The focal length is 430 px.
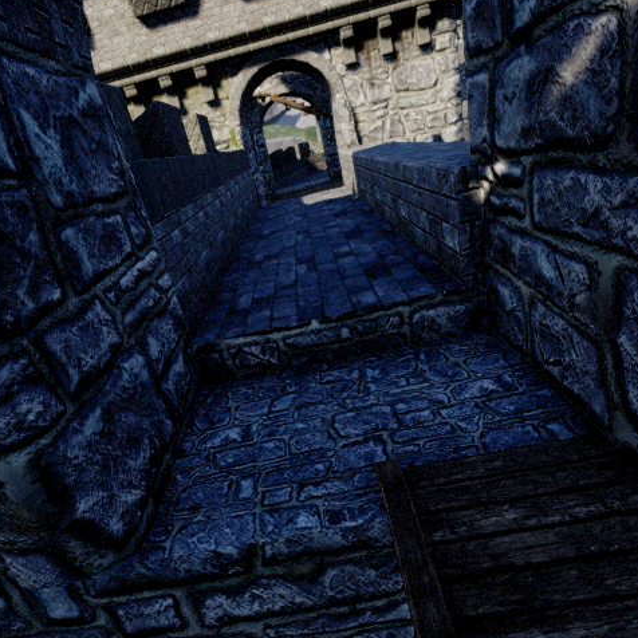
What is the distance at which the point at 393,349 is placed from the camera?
412 centimetres

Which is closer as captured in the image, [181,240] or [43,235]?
[43,235]

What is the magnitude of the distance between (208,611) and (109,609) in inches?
24.3

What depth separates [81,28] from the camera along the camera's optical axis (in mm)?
3071

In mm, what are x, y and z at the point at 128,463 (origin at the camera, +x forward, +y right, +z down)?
(2496, -1154, 870)

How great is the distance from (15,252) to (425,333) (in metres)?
3.26

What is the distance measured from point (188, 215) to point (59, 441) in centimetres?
362

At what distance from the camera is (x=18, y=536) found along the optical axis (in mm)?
1955

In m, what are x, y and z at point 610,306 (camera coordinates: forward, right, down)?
(2.30, 1.48, -0.06)

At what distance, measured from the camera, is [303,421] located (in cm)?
336

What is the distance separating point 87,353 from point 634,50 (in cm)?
290

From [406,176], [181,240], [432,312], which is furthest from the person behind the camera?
[406,176]

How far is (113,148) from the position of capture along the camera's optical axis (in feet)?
10.7

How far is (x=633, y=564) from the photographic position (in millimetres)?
1917

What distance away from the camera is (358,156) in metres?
8.86

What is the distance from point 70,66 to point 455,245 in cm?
329

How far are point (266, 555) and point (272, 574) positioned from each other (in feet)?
0.53

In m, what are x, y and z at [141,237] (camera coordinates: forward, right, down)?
(3.43, -1.46, -0.66)

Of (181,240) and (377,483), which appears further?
(181,240)

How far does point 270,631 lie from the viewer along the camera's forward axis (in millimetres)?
2705

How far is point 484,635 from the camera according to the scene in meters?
1.75

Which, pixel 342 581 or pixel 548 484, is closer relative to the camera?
pixel 548 484

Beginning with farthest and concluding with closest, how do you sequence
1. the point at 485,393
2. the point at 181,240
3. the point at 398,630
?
1. the point at 181,240
2. the point at 485,393
3. the point at 398,630
